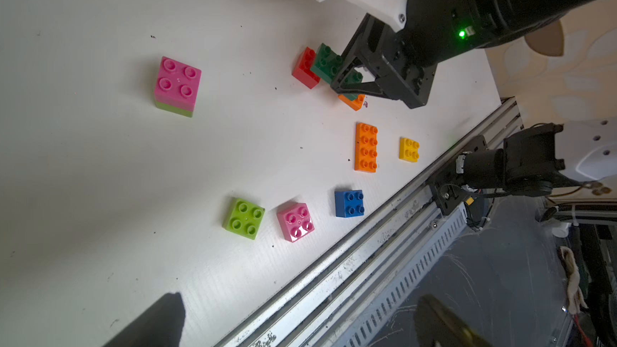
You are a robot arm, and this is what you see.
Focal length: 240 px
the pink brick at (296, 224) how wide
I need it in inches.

~1.4 in

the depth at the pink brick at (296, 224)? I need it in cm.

~26.8 cm

